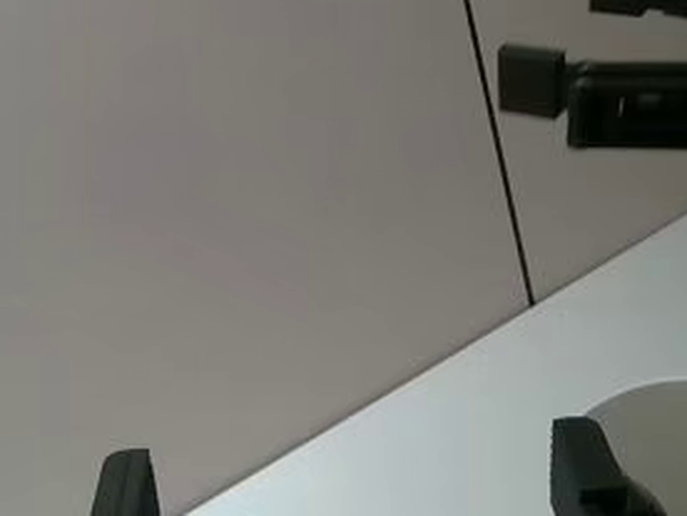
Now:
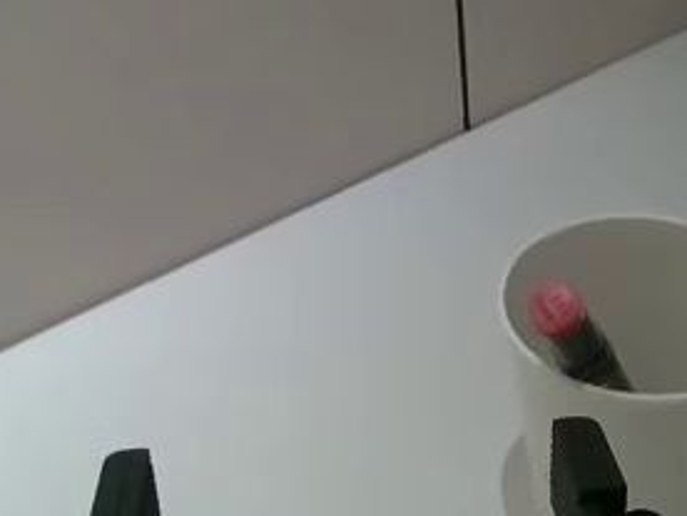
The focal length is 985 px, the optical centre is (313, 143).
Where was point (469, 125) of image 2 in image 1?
[533, 300]
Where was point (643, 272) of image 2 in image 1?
out of view
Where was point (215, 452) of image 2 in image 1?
out of view
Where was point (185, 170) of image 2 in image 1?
[264, 372]
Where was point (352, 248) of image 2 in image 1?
[428, 431]
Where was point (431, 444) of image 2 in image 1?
out of view
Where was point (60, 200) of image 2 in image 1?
[151, 411]
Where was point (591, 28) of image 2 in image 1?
[636, 195]
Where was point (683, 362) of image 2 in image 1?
out of view
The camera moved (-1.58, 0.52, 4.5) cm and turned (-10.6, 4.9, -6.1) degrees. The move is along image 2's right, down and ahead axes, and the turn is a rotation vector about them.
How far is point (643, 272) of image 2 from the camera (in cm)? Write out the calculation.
Same point in image 1: out of view, so can't triangulate
Depth by eye ~ 34.2 cm
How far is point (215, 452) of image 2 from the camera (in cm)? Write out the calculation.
Same point in image 1: out of view, so can't triangulate
Depth by eye ~ 41.6 cm
